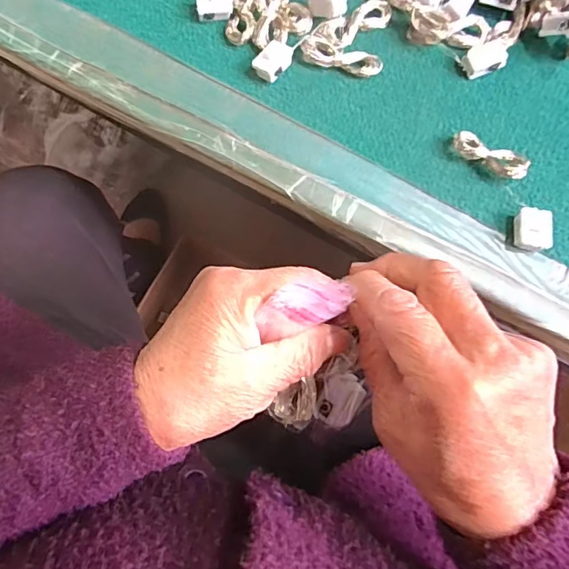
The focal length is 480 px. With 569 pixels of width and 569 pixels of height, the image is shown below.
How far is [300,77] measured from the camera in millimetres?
371

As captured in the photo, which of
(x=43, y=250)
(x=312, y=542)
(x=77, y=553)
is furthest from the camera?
(x=43, y=250)

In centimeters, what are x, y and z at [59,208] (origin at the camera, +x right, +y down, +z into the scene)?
(-21.0, -7.1, 42.0)

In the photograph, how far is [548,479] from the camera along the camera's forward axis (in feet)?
0.743

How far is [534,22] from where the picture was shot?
403 millimetres

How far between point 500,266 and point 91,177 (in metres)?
0.647

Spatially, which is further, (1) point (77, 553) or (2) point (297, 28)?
(2) point (297, 28)

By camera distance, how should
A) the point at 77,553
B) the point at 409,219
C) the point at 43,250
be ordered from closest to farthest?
1. the point at 77,553
2. the point at 409,219
3. the point at 43,250

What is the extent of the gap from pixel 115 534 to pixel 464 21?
420 mm

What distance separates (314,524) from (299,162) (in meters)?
0.233

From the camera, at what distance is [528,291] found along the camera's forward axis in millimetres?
364

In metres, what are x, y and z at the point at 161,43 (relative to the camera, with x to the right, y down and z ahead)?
(-0.098, -0.190, 0.361)

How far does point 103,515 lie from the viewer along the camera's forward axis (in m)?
0.228

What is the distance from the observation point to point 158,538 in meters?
0.220

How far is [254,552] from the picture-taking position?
203mm

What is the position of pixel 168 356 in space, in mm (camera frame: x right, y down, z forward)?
(-53, 31, 212)

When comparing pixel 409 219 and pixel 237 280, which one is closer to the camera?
pixel 237 280

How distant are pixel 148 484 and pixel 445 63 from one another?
37.1cm

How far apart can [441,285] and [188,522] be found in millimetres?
161

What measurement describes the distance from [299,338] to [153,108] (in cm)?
21.8

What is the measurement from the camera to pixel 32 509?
0.681ft

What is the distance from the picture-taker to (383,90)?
0.381m

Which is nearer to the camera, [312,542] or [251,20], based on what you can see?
[312,542]
